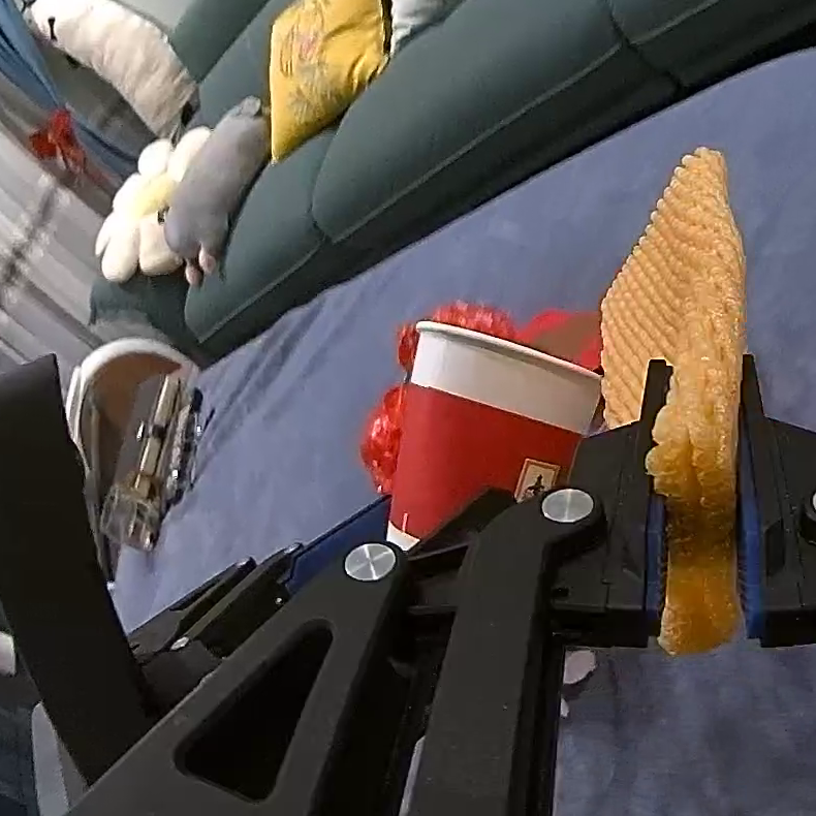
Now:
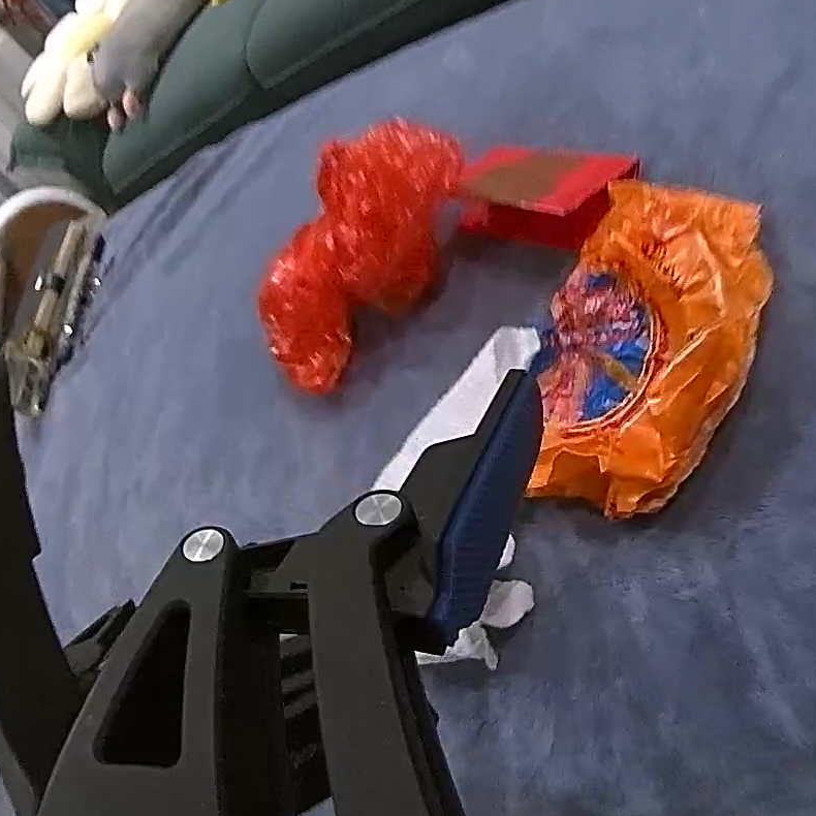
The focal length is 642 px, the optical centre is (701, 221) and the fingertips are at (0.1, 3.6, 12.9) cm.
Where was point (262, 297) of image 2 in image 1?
[364, 448]
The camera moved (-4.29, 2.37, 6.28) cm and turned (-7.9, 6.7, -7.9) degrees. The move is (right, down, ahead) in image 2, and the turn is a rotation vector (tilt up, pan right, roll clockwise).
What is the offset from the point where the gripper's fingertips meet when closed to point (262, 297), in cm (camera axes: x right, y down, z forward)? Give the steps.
Match in image 1: (364, 448)
Lens distortion: too large to triangulate
Depth by eye ≈ 27.3 cm
Right of the camera ≈ -22.7 cm
Down from the camera ≈ 3.9 cm
From the fingertips = (right, down, depth) − fingertips = (-22.7, 3.9, 27.3) − (0.1, 3.6, 12.9) = (-22.8, 0.3, 14.4) cm
Between the fingers? no
